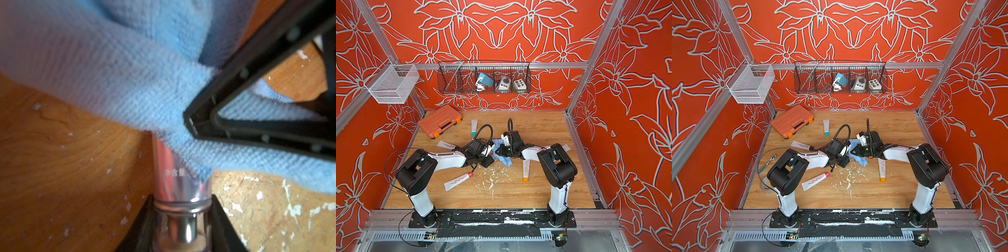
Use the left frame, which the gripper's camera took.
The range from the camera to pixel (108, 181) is 10 cm.
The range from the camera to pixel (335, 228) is 11 cm.
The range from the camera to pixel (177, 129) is 7 cm.
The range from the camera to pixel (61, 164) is 10 cm.
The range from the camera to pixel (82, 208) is 9 cm.
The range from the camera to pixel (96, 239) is 9 cm.
